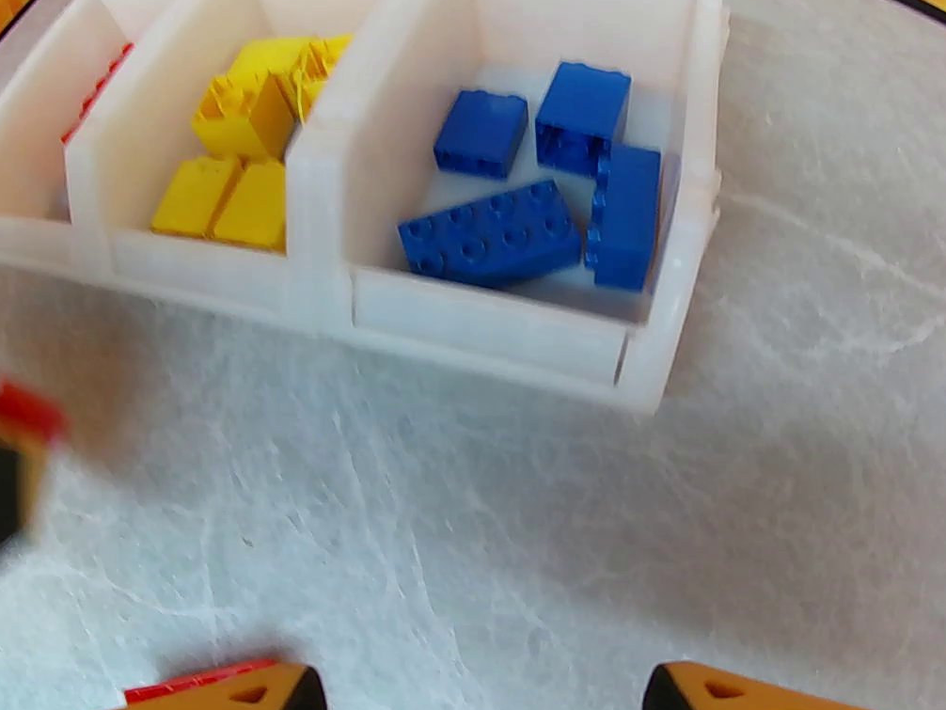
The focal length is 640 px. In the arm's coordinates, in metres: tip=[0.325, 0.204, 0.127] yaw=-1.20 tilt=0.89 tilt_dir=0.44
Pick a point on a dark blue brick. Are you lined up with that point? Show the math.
Dark blue brick: at (485, 125)
Spot straight below the gripper: (509, 646)
Gap right in the image: about -0.003 m
Gap up in the image: about 0.205 m
Image right, in the arm's axes = (cos(yaw), sin(yaw)) = (cos(-1.20), sin(-1.20)) = (0.362, -0.932)
Image up, in the arm's axes = (-sin(yaw), cos(yaw)) = (0.932, 0.362)
Move = gap right * image right + gap up * image up = -0.003 * (0.362, -0.932) + 0.205 * (0.932, 0.362) = (0.190, 0.077) m
Goal = tip + move = (0.325, 0.204) + (0.190, 0.077) = (0.515, 0.281) m
Distance to move = sqrt(0.190^2 + 0.077^2) = 0.205 m
Lined up (within 0.02 m)? 0.205 >= 0.02, so no
